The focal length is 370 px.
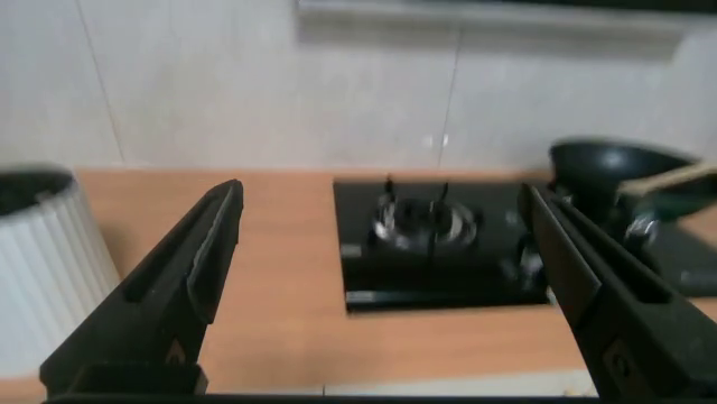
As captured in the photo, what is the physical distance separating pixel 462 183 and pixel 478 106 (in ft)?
0.690

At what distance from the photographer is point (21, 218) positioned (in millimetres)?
358

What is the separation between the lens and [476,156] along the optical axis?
3.363 feet

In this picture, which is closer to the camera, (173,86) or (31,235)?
(31,235)

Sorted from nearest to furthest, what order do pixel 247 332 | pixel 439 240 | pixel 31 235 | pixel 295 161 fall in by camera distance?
pixel 31 235, pixel 247 332, pixel 439 240, pixel 295 161

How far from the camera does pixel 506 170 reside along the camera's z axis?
40.60 inches

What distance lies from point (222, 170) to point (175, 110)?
170 mm

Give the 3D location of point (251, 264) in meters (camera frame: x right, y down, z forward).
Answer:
(-0.177, 0.107, 0.619)

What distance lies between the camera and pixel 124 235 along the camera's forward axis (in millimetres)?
656

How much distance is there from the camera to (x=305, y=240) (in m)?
0.679

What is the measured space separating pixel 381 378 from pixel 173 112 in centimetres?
73.7

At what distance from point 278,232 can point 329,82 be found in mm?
380

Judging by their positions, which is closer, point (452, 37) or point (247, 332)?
point (247, 332)

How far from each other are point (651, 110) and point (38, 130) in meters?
1.554

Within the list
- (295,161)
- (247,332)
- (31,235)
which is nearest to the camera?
(31,235)

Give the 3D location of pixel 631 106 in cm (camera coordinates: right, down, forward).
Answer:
(73.7, -25.4, 98.0)

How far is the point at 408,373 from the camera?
479 millimetres

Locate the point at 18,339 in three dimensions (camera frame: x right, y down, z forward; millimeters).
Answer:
(-362, 149, 393)

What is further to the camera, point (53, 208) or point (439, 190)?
point (439, 190)

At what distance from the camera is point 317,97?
2.854 ft

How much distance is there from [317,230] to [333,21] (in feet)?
1.451

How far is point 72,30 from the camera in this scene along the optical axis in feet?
2.422

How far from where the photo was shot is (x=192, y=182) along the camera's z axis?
83.0 centimetres
